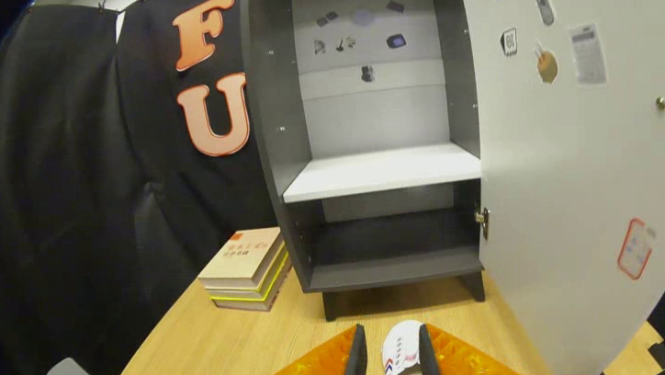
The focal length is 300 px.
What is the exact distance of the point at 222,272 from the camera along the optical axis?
23.36 inches

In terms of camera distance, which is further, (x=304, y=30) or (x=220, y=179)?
(x=220, y=179)

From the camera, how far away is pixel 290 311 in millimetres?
570

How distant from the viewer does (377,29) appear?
0.593 meters

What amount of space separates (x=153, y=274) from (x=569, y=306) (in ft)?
3.779

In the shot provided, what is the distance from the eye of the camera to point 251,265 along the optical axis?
1.977ft

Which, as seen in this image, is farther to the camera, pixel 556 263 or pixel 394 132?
pixel 394 132

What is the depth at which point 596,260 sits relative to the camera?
167mm

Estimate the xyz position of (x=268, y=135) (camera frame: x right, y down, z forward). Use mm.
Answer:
(-94, -86, 425)

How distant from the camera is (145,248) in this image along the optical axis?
0.906m

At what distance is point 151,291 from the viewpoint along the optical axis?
2.912 ft

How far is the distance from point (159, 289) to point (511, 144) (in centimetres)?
115.1

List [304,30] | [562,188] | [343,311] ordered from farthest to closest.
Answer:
[304,30] → [343,311] → [562,188]

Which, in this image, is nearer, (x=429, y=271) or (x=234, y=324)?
(x=429, y=271)

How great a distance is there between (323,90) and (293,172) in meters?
0.254

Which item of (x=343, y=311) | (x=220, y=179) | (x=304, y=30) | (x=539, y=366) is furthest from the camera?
(x=220, y=179)

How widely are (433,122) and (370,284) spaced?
422 millimetres

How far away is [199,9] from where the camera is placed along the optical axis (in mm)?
780

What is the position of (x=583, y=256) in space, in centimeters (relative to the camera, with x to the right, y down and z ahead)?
(21.2, 6.7, 18.5)

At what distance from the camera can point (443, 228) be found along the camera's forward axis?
0.576 meters

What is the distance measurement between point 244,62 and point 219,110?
541 mm

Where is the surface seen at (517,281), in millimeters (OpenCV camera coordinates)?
(234, 140, 317)

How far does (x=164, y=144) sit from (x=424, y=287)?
959mm
